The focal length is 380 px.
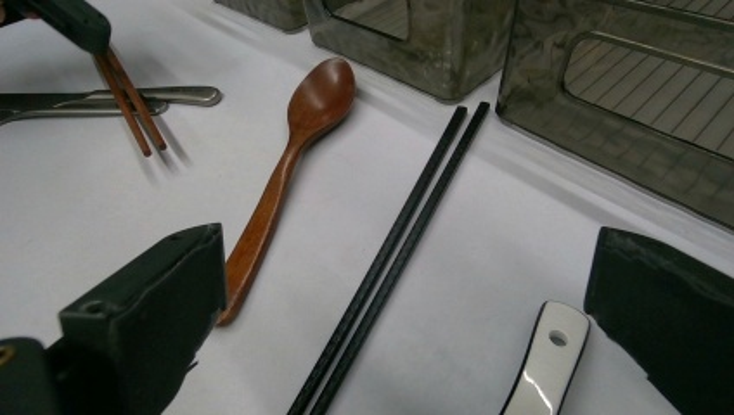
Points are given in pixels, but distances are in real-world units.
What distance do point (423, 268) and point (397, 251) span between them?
15 millimetres

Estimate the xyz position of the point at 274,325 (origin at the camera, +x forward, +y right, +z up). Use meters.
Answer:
(0.157, -0.039, -0.050)

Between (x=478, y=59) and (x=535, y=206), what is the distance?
0.332 ft

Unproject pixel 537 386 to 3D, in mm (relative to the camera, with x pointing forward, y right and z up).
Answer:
(122, 56, -58)

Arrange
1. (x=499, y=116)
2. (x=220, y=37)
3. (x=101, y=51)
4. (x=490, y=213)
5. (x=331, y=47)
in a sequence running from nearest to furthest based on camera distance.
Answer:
(x=490, y=213), (x=499, y=116), (x=101, y=51), (x=331, y=47), (x=220, y=37)

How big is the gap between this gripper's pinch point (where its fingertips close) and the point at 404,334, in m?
0.057

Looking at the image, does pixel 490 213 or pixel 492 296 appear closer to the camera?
pixel 492 296

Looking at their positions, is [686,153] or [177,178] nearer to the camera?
[686,153]

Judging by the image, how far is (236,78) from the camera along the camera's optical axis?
0.293 metres

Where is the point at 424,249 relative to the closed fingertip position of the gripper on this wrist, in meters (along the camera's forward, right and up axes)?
(0.060, 0.018, -0.013)

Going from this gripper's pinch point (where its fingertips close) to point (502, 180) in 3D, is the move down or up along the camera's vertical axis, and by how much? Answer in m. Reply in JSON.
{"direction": "up", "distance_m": 0.020}

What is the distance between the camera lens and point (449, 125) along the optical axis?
0.724ft

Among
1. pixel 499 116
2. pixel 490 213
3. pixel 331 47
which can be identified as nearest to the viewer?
pixel 490 213

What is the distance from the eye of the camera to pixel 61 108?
0.285m

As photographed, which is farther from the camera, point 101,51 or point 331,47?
point 331,47

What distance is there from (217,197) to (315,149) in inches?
2.47

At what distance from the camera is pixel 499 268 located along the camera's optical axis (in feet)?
0.529

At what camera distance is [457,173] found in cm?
19.9

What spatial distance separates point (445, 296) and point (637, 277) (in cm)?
8.9

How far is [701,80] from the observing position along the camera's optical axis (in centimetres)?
21.3

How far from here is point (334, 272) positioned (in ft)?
0.558

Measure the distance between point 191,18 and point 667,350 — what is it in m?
0.453

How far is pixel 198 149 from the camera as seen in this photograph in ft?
0.792

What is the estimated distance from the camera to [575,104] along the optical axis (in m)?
0.178

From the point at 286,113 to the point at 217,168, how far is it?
0.060 meters

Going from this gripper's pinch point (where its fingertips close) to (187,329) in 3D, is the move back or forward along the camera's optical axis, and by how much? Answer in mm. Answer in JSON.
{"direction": "back", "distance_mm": 41}

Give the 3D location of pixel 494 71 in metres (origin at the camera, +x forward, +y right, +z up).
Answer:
(0.246, 0.084, 0.090)
